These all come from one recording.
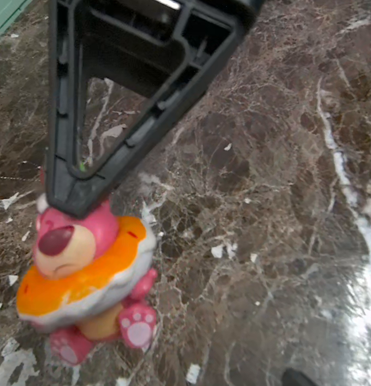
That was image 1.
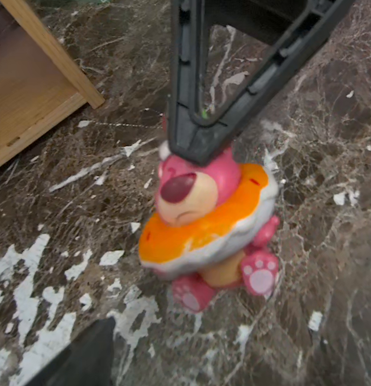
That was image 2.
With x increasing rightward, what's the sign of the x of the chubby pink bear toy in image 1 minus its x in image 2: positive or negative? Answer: Negative.
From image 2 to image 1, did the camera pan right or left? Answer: Right.
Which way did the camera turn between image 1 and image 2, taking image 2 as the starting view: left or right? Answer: Right.
